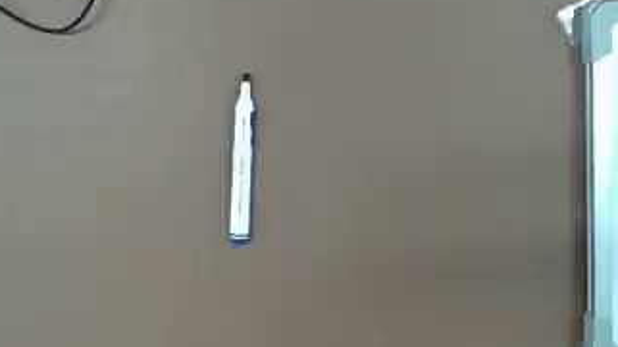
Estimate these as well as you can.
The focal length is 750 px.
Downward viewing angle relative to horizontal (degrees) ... 85
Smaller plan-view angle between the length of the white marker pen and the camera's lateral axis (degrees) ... 87
